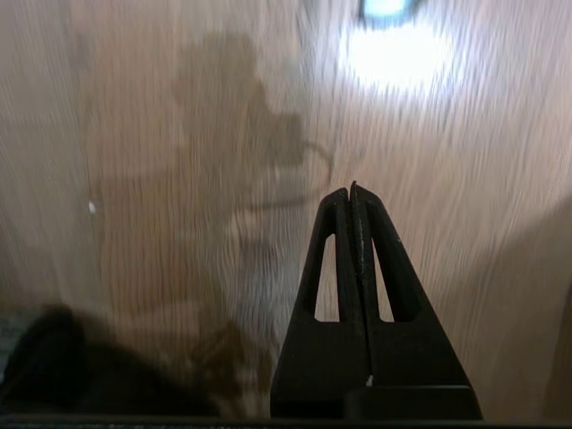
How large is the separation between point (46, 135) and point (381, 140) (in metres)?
0.381

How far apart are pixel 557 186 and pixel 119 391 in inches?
24.56

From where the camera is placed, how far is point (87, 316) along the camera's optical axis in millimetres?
536

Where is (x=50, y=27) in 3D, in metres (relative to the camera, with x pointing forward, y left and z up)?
(0.411, 0.243, 0.194)

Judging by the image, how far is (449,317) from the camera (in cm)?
52.4

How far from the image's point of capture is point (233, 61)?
0.413 metres

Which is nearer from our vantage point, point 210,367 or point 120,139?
point 120,139

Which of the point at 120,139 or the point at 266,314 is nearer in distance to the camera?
the point at 120,139

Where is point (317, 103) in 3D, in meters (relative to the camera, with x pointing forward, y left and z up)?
(0.425, -0.034, 0.124)

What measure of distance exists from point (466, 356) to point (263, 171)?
40.7 cm

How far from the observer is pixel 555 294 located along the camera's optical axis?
0.504 metres

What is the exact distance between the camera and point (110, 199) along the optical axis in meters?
0.474

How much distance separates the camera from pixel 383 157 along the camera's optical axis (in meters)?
0.444

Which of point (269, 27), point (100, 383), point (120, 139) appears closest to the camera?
point (269, 27)

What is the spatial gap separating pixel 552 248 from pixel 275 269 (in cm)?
37.3

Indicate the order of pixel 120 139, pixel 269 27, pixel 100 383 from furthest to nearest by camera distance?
pixel 100 383, pixel 120 139, pixel 269 27

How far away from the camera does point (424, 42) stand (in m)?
0.399

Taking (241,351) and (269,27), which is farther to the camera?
(241,351)

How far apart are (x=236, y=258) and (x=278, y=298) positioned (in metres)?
0.079

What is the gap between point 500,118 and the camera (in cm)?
42.4

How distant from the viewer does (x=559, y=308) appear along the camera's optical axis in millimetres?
509

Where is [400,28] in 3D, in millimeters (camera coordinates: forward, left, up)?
(395, -120, 198)

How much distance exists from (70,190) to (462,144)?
468 millimetres
